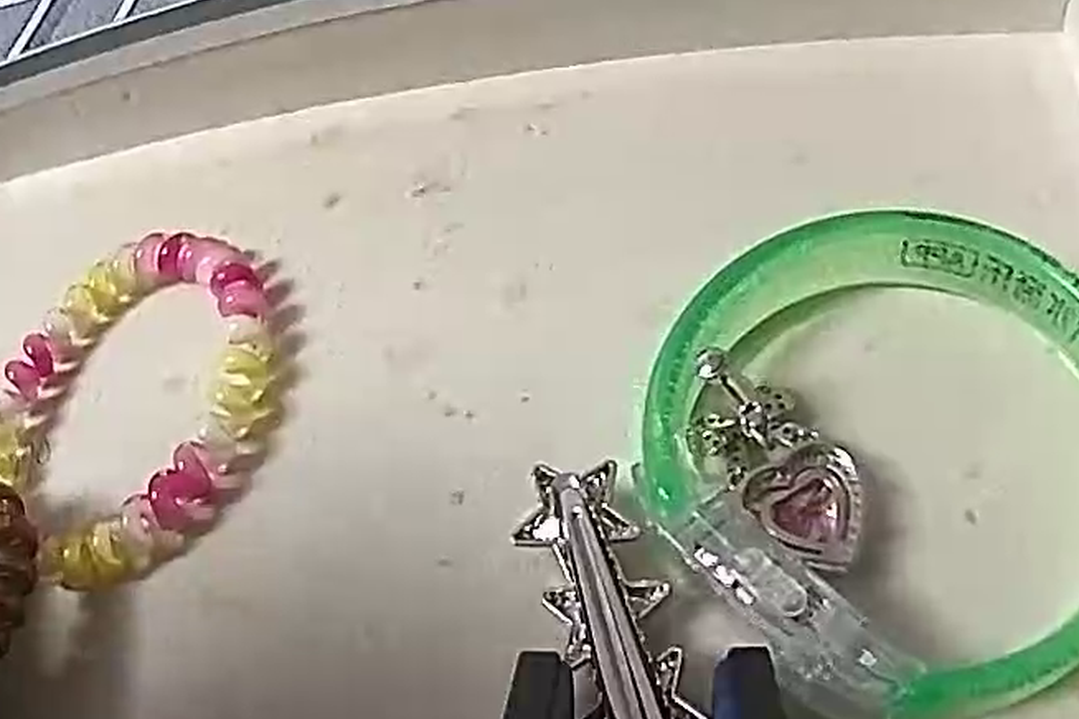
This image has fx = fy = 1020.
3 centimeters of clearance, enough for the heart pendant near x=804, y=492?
yes
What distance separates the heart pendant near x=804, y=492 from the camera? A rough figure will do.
Close to 14 centimeters.
